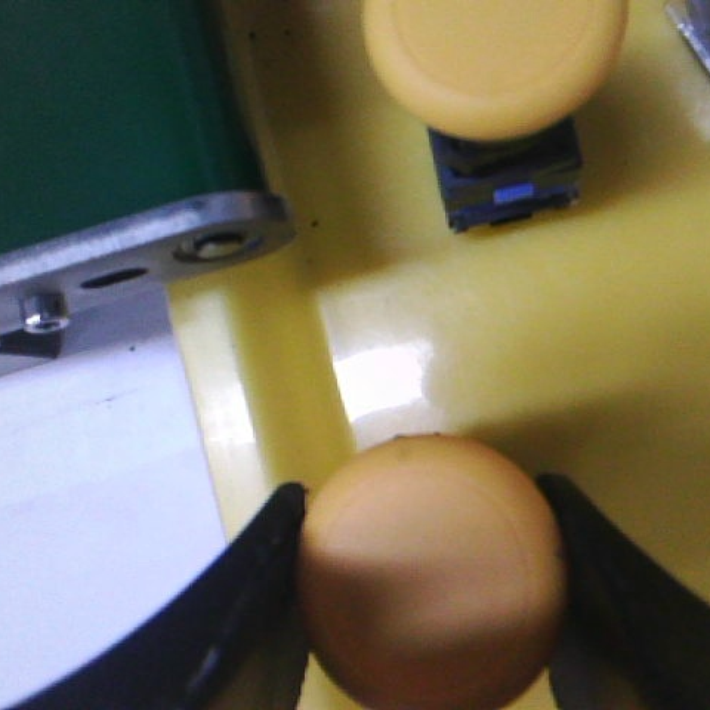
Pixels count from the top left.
Which way — right or left — should the gripper move to line up with the yellow tray at <673, 340>? Answer in JSON.
Answer:
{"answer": "right"}
Which horizontal direction does the yellow tray at <673, 340> take toward the yellow button in this image, right or left? Answer in JSON.
Answer:
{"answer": "left"}
Relative to the yellow tray at <673, 340>, is the yellow button closer to or farther from the camera? Answer in JSON.
Answer:
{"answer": "closer"}
If the goal is to widen the gap to the yellow button, should the gripper travel up or down in the image? Answer in JSON.
Answer:
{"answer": "down"}
Vertically in the frame, which direction is the yellow button from the yellow tray at <673, 340>: down or up? Answer in JSON.
Answer:
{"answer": "up"}
